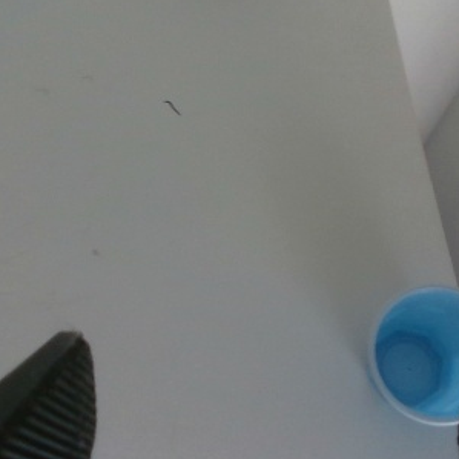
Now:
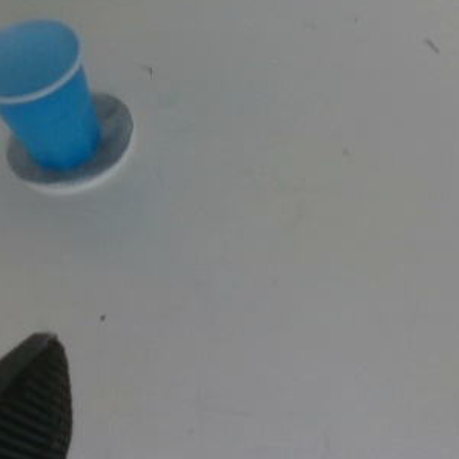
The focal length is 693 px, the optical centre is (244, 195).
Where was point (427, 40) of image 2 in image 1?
[165, 97]
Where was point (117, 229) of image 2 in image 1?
out of view
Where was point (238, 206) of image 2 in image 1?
out of view
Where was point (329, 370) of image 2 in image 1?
out of view
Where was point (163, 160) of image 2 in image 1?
out of view
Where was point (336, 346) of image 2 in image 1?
out of view
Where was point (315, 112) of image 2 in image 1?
[57, 209]
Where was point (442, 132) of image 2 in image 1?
[186, 218]
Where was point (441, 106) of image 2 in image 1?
[183, 184]
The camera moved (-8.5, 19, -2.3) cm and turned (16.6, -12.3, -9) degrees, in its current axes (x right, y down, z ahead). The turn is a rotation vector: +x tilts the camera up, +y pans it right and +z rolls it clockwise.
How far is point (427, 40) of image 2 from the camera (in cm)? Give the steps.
In image 1: (165, 97)
Lens distortion: small
Without the rotation = (165, 97) rotated by (-16.6, 12.3, 9) degrees = (315, 300)
Disparity in y = 300 - 40 = 260 px
Pixels from centre = 300 - 195 = 105 px
Depth = (focal length × move down - pixels from centre × move ahead) / disparity = (693 × 19 - 105 × (-2.3)) / 260 = (13167 - (-241.5)) / 260 = 13408.5 / 260 = 51.6 cm
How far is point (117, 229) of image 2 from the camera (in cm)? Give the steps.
In image 1: out of view, so can't triangulate
Estimated depth ≈ 43.9 cm
